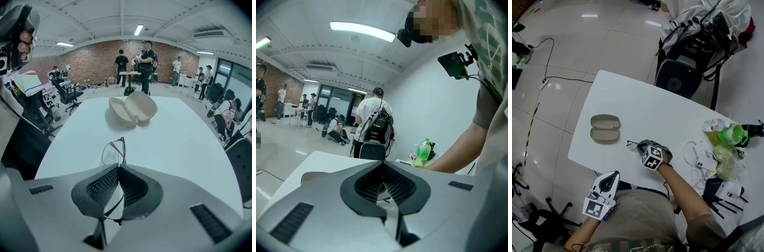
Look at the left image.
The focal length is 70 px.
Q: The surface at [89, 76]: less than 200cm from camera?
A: no
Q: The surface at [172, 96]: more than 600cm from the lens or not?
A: no
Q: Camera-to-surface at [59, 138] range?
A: 20cm
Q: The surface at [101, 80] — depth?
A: 395cm
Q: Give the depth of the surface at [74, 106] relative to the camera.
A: 183cm
